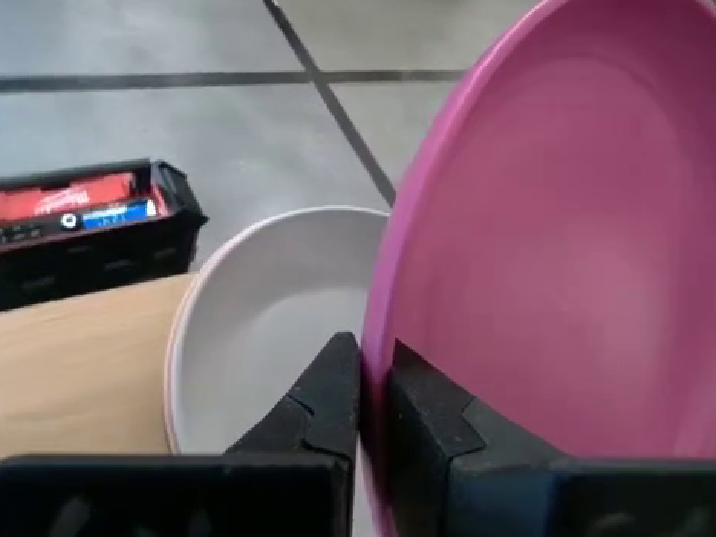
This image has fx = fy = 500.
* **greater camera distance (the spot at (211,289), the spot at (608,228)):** spot at (211,289)
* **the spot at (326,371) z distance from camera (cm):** 8.4
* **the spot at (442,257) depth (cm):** 13.1
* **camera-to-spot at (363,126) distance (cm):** 209.8
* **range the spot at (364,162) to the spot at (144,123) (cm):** 82.0
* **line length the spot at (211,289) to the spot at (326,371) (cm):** 14.1
